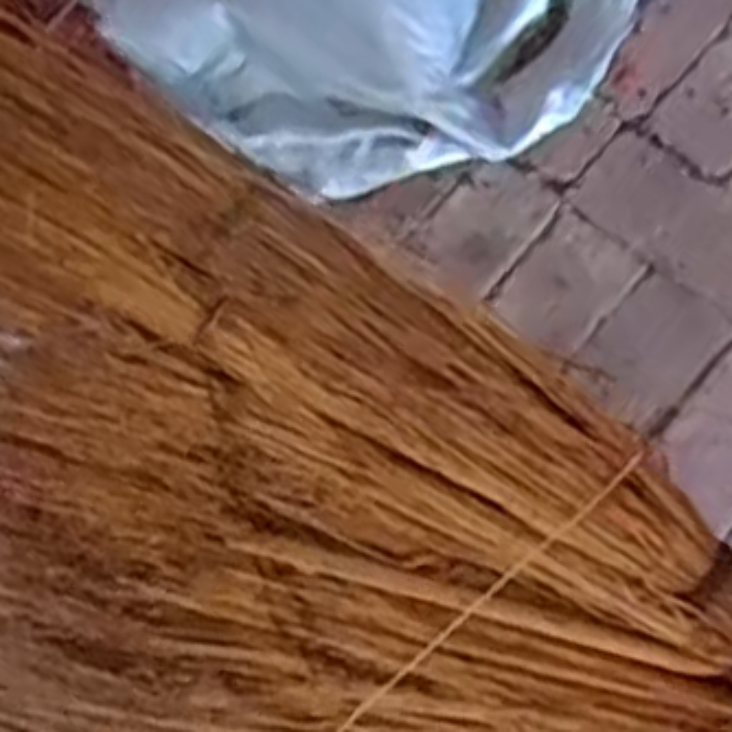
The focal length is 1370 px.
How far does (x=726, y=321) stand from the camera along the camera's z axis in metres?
1.370

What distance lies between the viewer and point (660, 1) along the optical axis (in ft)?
4.800

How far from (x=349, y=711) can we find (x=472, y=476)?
0.263ft

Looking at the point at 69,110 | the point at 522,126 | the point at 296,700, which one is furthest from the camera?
the point at 522,126

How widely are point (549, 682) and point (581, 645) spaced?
0.015m

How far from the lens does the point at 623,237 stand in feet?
4.620

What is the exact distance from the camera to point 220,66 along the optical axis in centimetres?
144.0

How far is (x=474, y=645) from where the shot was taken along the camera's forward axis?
0.383 metres

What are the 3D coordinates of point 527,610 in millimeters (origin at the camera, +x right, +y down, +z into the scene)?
(44, 67, 378)

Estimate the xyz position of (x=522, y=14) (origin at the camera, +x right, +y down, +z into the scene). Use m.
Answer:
(0.168, -0.377, 1.442)

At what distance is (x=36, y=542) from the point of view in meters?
0.398

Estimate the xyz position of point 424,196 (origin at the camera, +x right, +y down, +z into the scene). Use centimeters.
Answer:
(6.3, -18.3, 146.5)

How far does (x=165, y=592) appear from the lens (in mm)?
397

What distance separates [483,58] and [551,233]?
20.1cm

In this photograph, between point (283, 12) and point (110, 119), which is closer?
point (110, 119)

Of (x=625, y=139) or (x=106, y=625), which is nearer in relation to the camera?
(x=106, y=625)

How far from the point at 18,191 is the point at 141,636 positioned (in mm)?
133

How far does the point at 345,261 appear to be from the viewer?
35.8 centimetres

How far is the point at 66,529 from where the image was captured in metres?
0.394

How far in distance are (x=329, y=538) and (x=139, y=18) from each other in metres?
1.172

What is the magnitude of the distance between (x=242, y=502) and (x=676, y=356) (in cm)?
104.8

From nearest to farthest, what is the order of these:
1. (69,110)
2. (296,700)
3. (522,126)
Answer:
(69,110)
(296,700)
(522,126)

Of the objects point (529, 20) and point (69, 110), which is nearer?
point (69, 110)
